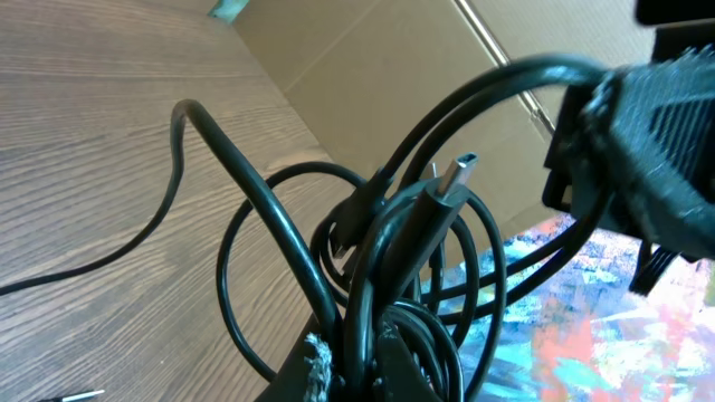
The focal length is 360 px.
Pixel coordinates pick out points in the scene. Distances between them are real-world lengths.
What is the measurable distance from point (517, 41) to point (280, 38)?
1.711 feet

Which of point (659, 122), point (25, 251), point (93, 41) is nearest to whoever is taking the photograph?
point (659, 122)

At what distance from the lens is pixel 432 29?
29.27 inches

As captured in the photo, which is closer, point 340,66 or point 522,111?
point 522,111

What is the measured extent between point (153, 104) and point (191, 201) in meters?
0.170

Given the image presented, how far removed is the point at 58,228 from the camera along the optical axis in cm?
35.4

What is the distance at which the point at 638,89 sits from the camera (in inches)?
3.56

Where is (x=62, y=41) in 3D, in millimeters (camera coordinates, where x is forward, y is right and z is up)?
(473, -390, 210)

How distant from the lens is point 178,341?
0.386 metres

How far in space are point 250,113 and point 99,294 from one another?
1.538 ft

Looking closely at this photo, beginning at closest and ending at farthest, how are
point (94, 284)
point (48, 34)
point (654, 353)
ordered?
point (94, 284) → point (48, 34) → point (654, 353)

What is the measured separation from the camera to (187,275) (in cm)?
43.5

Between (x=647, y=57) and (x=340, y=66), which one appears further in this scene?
(x=340, y=66)

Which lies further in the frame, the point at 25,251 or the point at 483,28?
the point at 483,28

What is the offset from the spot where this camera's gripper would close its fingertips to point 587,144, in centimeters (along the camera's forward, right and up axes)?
(0.5, 6.5, 5.0)

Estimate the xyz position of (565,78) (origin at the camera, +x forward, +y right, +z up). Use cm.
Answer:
(9.1, 5.2, 3.1)

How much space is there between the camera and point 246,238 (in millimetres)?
543

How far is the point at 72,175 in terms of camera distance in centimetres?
39.1

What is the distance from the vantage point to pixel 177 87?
0.602m

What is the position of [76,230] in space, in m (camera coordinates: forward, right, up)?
(0.366, -0.287, -0.030)

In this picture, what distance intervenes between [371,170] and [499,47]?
38.0 centimetres

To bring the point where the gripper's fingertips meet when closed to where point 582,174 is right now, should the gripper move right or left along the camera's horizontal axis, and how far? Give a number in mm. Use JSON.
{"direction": "right", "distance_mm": 71}

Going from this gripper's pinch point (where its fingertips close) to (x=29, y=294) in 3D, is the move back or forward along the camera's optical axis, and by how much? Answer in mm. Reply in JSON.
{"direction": "forward", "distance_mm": 215}

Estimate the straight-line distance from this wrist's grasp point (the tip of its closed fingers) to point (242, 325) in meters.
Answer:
0.409

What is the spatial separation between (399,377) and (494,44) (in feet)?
2.581

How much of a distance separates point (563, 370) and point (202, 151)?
3.173 ft

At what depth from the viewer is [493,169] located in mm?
802
